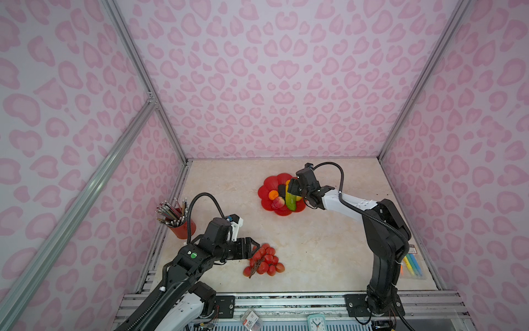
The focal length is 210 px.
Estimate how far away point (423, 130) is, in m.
0.939
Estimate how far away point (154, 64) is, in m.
0.863
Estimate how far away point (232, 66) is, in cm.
87.7
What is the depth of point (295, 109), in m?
1.034
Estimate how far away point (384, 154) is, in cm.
122.2
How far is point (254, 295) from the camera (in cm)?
78.1
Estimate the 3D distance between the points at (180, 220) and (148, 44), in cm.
69.8
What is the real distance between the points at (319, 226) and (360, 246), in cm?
19.1
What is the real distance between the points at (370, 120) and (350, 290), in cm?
81.6
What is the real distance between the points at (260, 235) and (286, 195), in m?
0.222
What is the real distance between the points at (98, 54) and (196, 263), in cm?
74.2
